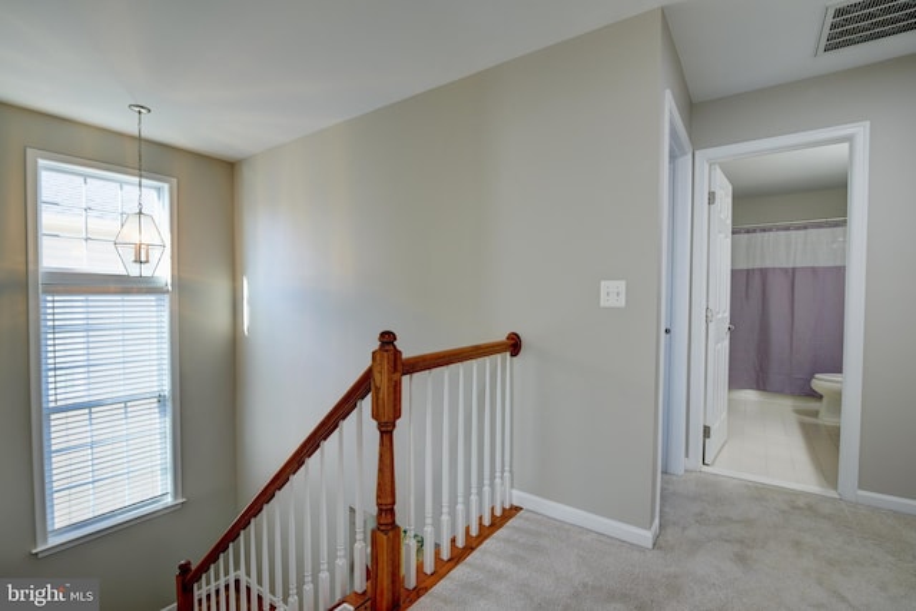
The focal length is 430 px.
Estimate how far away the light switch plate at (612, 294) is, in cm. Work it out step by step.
Edge pixels: (612, 280), (612, 308)
Real size ≈ 12.8 cm
Size in pixels = 308 − 280 = 28 px
Depth = focal length × real size / size in pixels = 430 × 12.8 / 28 = 196.6 cm
